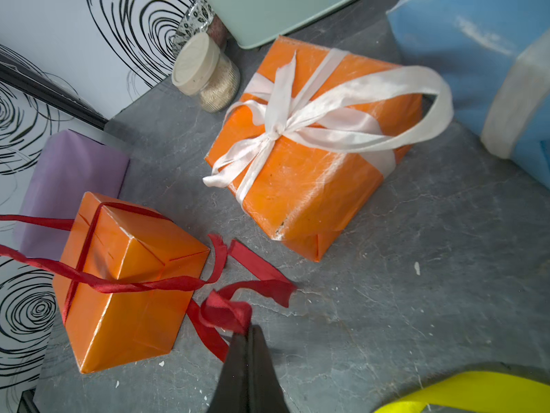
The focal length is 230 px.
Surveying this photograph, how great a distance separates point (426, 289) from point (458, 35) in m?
0.151

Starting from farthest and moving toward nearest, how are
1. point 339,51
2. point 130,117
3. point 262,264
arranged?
point 130,117
point 262,264
point 339,51

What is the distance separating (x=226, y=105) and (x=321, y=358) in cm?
32.8

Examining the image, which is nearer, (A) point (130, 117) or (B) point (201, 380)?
(B) point (201, 380)

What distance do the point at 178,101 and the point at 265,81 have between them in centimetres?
32.5

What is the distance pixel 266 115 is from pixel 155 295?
216 millimetres

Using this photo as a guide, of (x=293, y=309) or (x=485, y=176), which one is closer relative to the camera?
(x=485, y=176)

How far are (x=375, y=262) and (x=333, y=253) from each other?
3.5cm

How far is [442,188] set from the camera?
19.4 centimetres

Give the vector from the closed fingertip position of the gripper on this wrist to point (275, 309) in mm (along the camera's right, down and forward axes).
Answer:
(11, 47, 141)

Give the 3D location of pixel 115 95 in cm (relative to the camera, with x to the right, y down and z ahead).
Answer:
(-47.7, -30.8, 62.9)

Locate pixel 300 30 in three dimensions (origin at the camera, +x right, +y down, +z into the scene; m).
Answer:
(0.032, -0.220, 0.316)

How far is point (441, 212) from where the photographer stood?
191mm

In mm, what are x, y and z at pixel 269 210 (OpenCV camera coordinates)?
(-6, 3, 174)

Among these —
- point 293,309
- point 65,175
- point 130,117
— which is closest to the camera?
point 293,309

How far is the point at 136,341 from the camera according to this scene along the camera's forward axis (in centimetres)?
24.3

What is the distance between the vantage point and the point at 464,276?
17.5 centimetres

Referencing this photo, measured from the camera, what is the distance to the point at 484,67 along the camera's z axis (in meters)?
0.139

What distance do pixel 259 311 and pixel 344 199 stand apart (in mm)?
145

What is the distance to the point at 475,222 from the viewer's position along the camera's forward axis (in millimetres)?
180

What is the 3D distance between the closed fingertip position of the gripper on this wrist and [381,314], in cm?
13.8

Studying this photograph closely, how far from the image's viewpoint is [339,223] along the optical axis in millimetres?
190

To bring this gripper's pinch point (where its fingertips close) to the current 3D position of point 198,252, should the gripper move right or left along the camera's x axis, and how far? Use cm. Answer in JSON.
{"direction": "left", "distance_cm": 8.7}

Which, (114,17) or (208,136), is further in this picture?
(114,17)

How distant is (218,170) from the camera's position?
0.692 feet

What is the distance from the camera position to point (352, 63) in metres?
0.164

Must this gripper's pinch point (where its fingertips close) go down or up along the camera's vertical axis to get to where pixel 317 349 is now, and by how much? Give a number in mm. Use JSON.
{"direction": "down", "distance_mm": 66}
